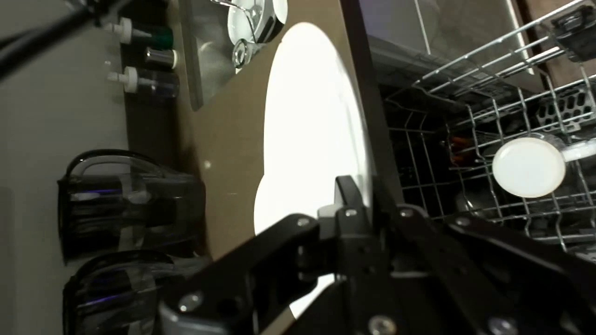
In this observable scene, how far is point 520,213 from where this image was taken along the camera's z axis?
56.2cm

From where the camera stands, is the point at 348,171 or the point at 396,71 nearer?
the point at 348,171

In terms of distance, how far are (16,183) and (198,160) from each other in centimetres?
36.4

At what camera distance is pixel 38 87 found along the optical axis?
76.8cm

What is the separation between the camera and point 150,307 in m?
0.644

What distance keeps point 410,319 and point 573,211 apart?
0.568 m

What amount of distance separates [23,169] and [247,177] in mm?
499

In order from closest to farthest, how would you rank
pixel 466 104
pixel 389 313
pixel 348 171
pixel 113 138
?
pixel 389 313
pixel 348 171
pixel 466 104
pixel 113 138

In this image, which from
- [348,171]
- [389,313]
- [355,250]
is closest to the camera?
[389,313]

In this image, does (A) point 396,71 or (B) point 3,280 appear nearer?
(A) point 396,71

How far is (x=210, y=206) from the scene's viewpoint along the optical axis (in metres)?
0.727

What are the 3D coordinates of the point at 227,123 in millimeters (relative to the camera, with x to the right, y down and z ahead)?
(-140, -87, 659)

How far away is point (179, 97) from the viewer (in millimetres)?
853

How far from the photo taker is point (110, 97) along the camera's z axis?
84.1 centimetres

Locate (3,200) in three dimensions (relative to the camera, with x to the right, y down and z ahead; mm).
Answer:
(-595, 64, 685)

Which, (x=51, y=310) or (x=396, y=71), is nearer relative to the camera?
(x=396, y=71)

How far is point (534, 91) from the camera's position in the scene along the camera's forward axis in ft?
1.855

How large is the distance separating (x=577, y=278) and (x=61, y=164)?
0.895 meters

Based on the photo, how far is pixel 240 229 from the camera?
62.6 centimetres

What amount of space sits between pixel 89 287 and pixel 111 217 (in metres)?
0.130

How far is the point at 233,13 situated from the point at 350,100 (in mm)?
798

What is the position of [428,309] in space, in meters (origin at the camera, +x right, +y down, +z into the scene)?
(0.032, 0.035, 0.085)

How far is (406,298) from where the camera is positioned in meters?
0.088
